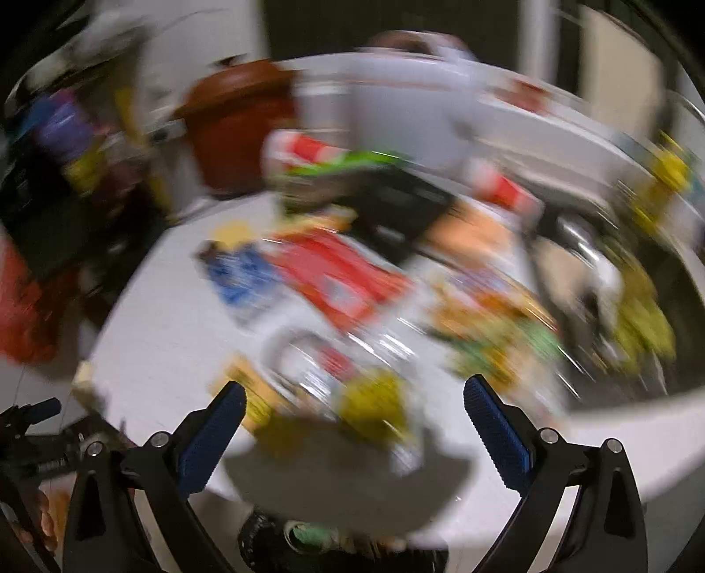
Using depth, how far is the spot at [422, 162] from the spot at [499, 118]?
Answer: Roughly 27.4 centimetres in a straight line.
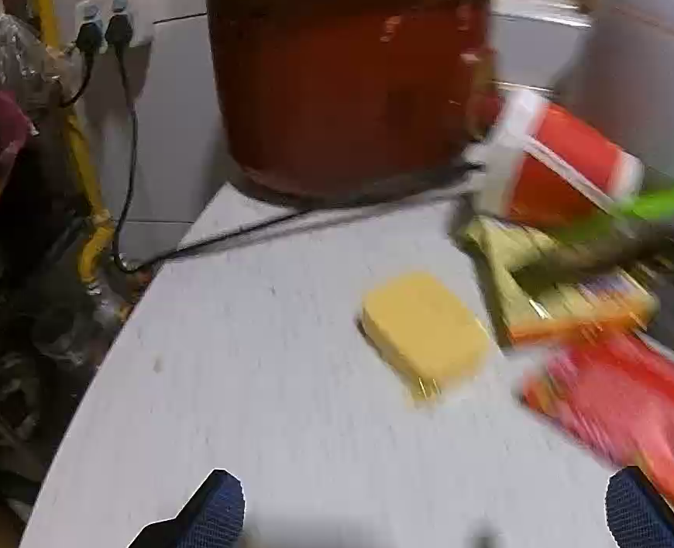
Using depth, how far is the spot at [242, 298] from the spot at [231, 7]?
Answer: Roughly 17.9 centimetres in a straight line.
